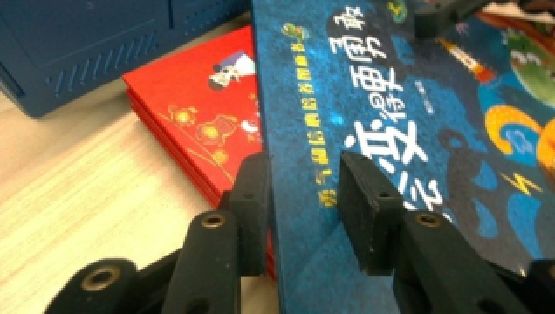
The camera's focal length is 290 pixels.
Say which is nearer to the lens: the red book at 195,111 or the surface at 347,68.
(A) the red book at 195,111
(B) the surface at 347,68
(A)
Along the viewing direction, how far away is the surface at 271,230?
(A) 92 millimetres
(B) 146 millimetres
(A)
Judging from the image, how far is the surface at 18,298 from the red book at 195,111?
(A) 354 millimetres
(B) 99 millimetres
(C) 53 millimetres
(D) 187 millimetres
(B)
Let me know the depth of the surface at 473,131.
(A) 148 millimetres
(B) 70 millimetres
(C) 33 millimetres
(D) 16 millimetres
(A)
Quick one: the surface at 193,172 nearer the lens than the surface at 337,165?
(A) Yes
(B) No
(B)
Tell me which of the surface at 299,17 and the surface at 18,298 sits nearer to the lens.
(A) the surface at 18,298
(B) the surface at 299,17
(A)
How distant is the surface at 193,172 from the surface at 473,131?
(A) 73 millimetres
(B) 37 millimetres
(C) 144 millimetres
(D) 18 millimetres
(C)
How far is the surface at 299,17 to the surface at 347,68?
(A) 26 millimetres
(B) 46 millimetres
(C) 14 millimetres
(B)
